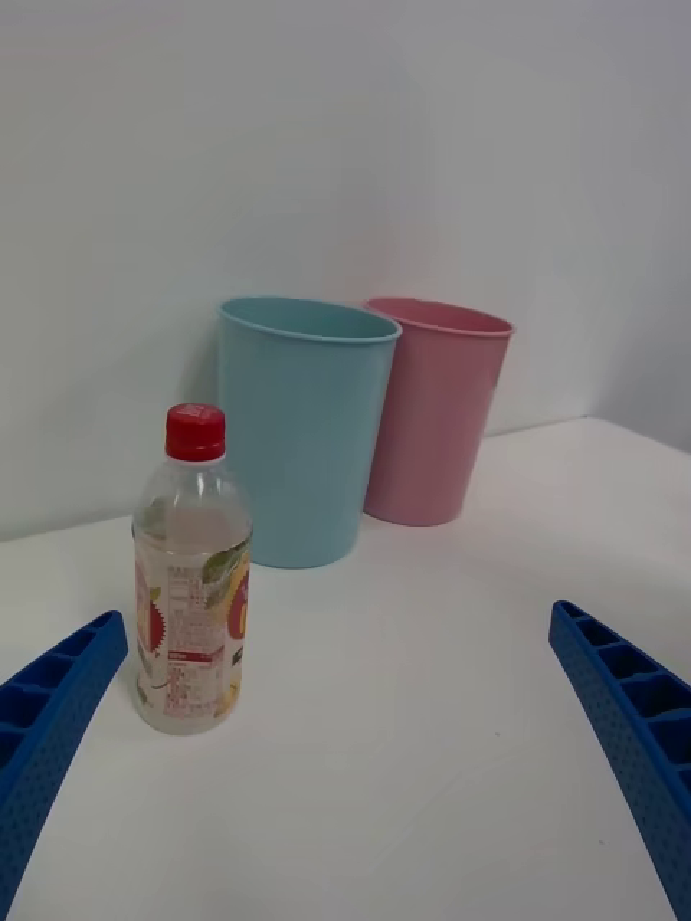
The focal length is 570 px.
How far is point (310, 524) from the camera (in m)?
0.51
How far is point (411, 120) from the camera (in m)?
0.58
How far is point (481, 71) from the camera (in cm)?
61.0
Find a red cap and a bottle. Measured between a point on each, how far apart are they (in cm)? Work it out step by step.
Red cap: at (200, 433), depth: about 29.1 cm
Bottle: at (190, 536), depth: about 30.0 cm
Difference in the image plane: about 5.4 cm
Depth difference = 30.0 - 29.1 = 0.9 cm
Distance = sqrt(difference in the image plane^2 + depth difference^2) = sqrt(5.4^2 + 0.9^2) = 5.5 cm
